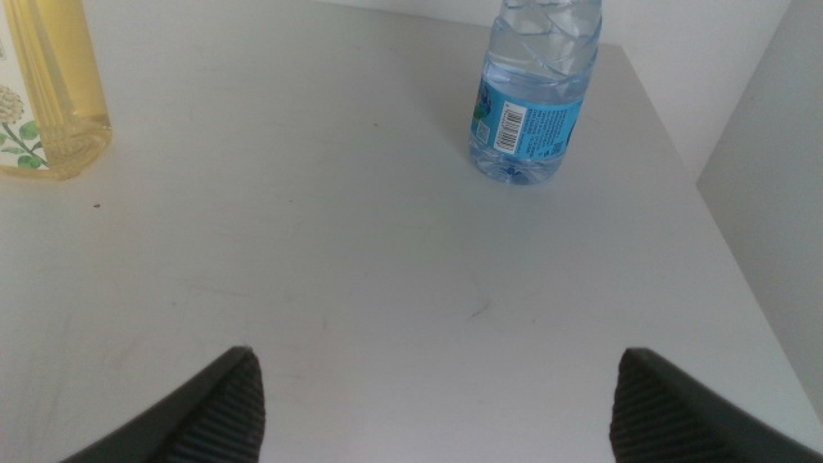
**Gripper pointing at the bottle at pixel column 542, row 55 with under 5cm of offset from its axis?
1) Yes 2) No**
2

**If the gripper moves 52cm in the direction it points, is it still short of the bottle at pixel column 542, row 55, or not?
1) No 2) Yes**
1

